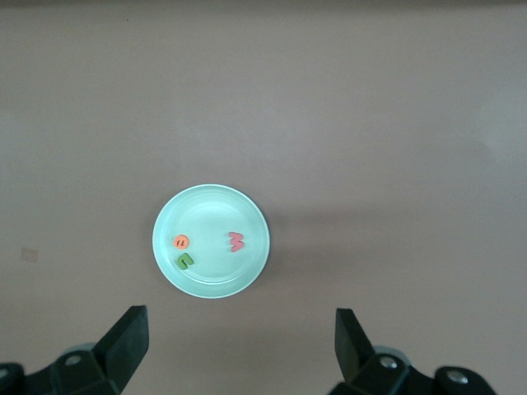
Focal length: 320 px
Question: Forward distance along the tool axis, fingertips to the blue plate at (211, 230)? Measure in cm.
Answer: 39.4

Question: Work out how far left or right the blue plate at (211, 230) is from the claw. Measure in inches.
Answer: 3.2 to the left

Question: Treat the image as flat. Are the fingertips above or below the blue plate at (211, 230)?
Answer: below

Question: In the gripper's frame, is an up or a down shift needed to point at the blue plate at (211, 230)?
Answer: down

